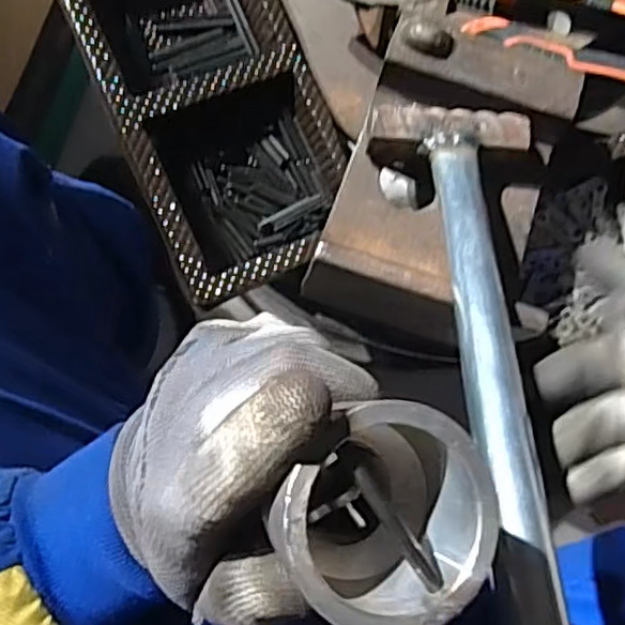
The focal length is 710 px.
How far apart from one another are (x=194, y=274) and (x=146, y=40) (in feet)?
0.492

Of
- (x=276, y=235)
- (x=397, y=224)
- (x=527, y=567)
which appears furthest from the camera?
(x=276, y=235)

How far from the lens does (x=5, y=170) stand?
310 mm

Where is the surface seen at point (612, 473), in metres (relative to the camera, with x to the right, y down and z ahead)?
(0.118, 0.062, 0.292)

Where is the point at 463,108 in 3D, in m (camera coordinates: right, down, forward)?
(0.077, -0.105, 0.359)

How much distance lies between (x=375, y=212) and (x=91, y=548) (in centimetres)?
20.6

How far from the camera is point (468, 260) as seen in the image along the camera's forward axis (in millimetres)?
295

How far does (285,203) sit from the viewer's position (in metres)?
0.421

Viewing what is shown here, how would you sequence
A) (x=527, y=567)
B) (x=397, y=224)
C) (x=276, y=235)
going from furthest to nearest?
1. (x=276, y=235)
2. (x=397, y=224)
3. (x=527, y=567)

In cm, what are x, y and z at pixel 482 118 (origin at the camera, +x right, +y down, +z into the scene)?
(8.5, -9.9, 35.4)

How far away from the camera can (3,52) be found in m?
0.519

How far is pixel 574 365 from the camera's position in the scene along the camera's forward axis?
0.301 metres

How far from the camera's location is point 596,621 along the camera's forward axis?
0.383m

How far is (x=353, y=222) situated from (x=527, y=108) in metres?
0.105

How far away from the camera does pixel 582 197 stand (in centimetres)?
43.1

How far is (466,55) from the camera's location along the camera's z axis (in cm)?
35.3

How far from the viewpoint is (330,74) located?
0.421 meters

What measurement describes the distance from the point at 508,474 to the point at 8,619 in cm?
17.6

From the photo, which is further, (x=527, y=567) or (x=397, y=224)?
(x=397, y=224)

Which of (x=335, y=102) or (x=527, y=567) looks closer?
(x=527, y=567)

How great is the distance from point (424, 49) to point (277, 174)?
4.69 inches

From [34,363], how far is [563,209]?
1.018 ft
